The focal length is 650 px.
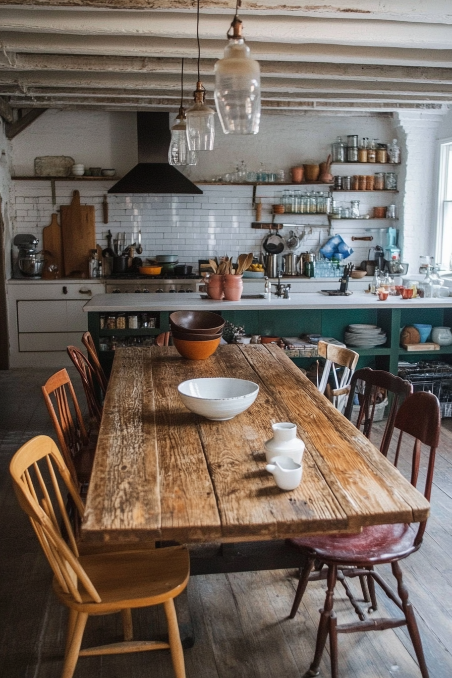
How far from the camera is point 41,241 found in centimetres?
838

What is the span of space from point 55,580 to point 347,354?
211cm

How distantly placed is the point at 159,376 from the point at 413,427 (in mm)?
1421

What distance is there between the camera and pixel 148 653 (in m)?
2.75

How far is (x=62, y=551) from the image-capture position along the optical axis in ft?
6.72

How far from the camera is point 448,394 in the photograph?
5898mm

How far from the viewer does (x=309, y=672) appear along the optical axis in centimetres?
257

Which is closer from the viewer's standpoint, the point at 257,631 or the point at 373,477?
the point at 373,477

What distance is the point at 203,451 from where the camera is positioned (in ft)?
8.10

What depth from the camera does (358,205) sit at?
8711mm

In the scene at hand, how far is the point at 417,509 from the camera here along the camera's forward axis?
2021 millimetres

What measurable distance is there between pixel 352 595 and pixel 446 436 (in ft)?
9.49

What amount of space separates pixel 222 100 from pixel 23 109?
6993 millimetres

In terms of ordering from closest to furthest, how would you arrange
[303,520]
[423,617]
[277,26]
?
[303,520], [423,617], [277,26]

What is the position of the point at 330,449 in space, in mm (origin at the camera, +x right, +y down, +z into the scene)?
(405, 428, 2516)

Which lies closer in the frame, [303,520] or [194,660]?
[303,520]

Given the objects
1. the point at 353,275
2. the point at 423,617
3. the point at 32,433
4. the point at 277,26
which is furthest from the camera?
the point at 353,275

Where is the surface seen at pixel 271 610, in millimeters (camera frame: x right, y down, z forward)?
(208, 1254, 3002)

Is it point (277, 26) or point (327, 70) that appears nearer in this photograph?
point (277, 26)

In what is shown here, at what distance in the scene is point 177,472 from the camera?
7.46 feet

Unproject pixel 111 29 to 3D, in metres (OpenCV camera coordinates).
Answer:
(-0.79, -2.14, 4.48)

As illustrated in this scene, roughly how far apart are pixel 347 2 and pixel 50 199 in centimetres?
526

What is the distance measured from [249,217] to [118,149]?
1.91m
